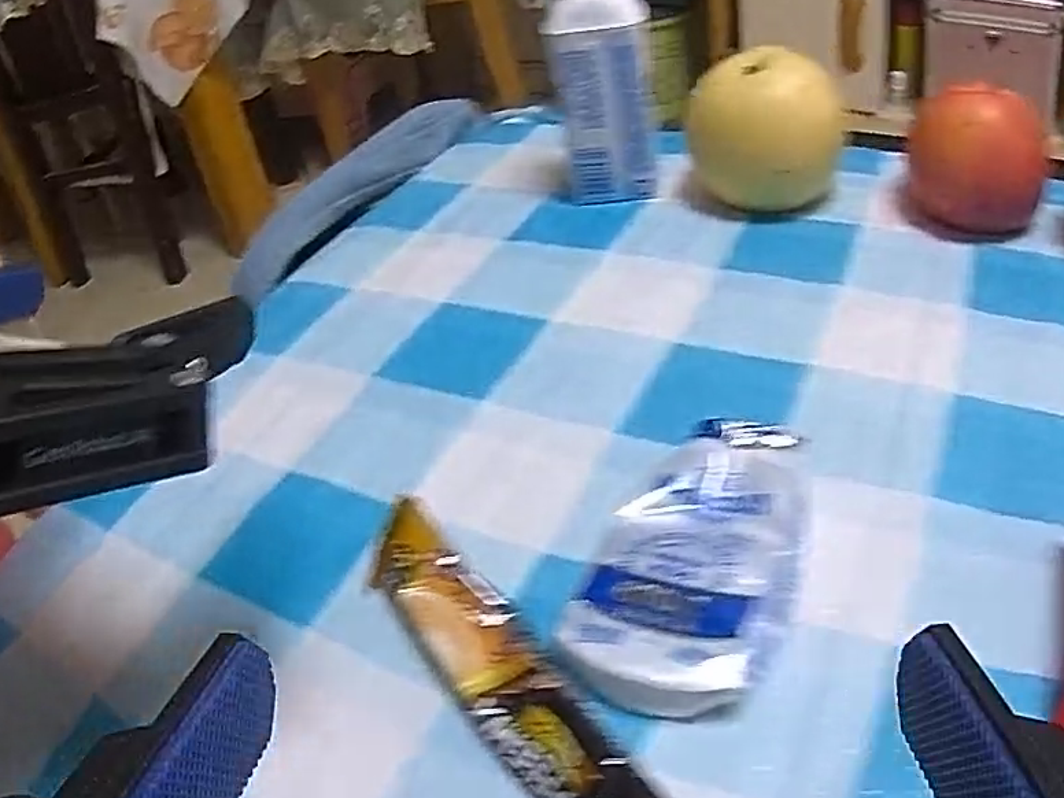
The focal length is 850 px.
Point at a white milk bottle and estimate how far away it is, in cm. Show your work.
Position in the image: (598, 67)
Edges: (549, 73), (651, 68)
Size in pixels = sqrt((651 - 549)^2 + (73 - 68)^2) = 102 px
Physical size: about 4.9 cm
Depth = focal length * physical size / size in pixels = 850 * 4.9 / 102 = 40.8 cm
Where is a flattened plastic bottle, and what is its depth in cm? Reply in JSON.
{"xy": [690, 568], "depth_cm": 22.2}
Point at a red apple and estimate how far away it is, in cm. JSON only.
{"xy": [976, 156], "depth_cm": 33.9}
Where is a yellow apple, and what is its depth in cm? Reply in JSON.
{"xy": [761, 130], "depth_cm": 37.0}
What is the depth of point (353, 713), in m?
0.223
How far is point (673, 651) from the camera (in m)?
0.207
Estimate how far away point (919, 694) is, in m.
0.103
